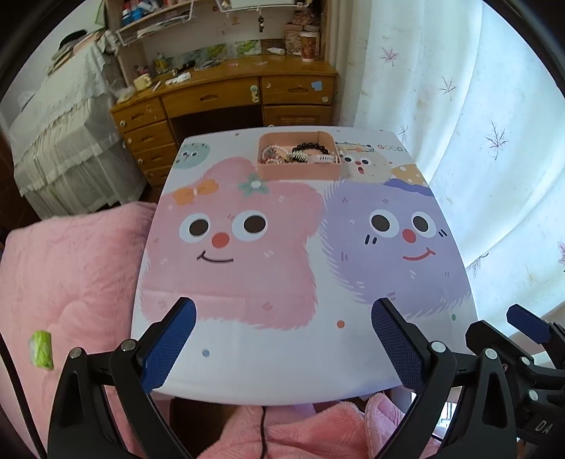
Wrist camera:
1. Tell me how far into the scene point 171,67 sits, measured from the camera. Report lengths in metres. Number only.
0.971
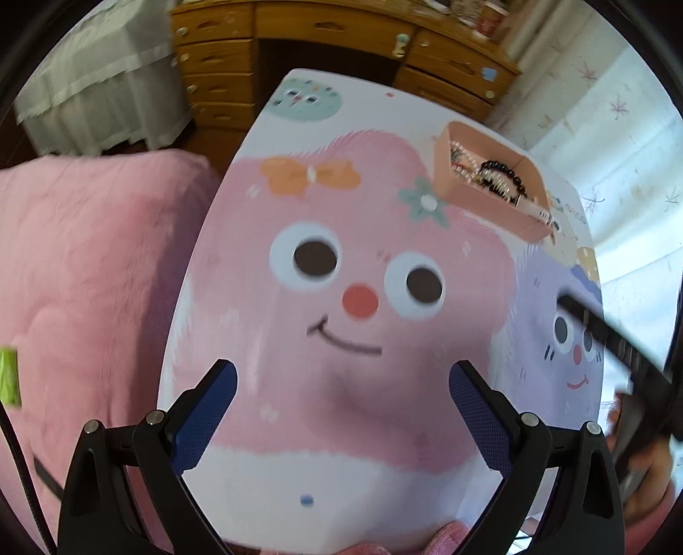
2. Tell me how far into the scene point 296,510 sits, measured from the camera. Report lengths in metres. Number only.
0.183
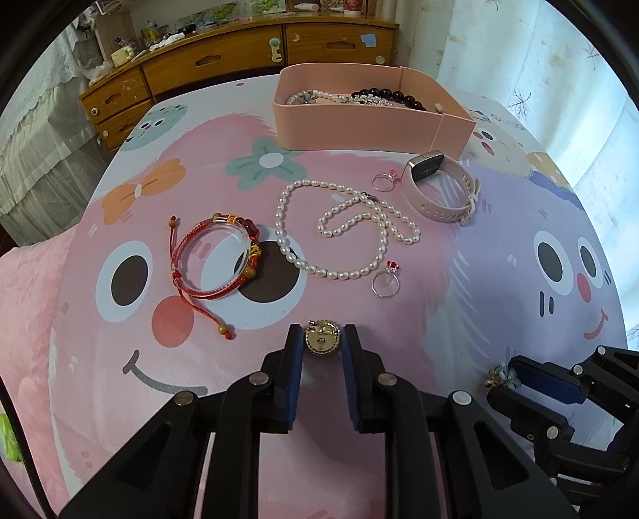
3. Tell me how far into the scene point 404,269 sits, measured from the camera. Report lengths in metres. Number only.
0.148
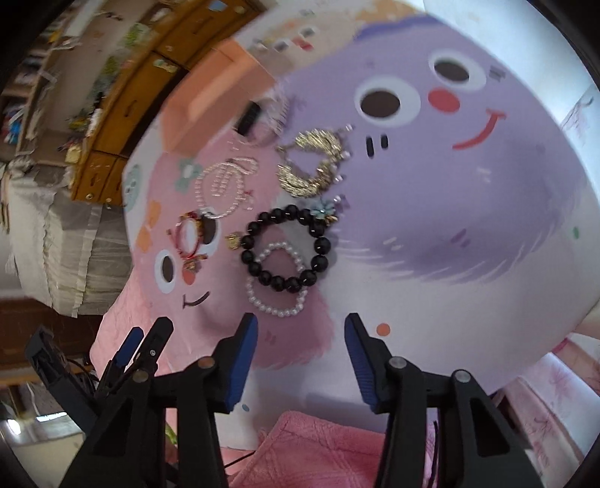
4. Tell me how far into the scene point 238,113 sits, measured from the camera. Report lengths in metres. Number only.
0.249
